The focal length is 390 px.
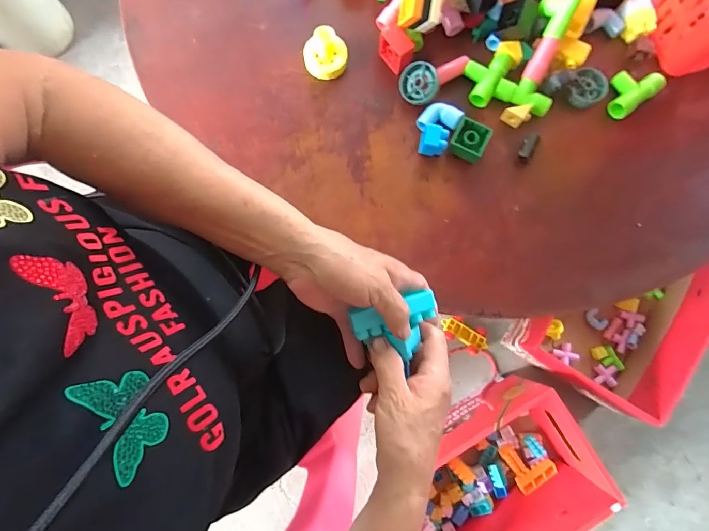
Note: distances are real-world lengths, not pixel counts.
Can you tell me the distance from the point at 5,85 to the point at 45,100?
0.76 inches

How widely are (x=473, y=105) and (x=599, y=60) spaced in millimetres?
173

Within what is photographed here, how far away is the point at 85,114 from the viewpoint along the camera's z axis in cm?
24.6

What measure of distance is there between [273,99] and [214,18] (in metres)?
0.119

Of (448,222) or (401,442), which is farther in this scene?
(448,222)

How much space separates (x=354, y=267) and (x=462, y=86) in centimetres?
26.9

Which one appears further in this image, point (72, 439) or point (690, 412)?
point (690, 412)

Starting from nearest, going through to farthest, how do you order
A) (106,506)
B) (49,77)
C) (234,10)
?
1. (106,506)
2. (49,77)
3. (234,10)

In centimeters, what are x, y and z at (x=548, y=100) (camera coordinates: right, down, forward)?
(20.2, -17.1, 40.2)

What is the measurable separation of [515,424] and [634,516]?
368mm

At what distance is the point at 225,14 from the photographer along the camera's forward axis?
0.430 meters

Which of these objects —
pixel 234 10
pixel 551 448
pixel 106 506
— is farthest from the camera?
pixel 551 448

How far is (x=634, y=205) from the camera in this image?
0.412 meters

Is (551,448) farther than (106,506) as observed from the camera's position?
Yes

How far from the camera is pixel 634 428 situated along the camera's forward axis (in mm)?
968

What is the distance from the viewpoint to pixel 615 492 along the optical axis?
73.4cm

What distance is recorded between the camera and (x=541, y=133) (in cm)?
40.9

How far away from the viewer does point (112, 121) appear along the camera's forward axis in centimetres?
25.1

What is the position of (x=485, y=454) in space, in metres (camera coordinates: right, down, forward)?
(0.304, 0.440, 0.898)

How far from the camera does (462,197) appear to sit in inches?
15.90

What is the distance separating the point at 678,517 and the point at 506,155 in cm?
112.5

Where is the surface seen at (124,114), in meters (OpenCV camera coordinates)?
(-0.152, -0.100, 0.255)

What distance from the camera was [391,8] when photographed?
39.2cm
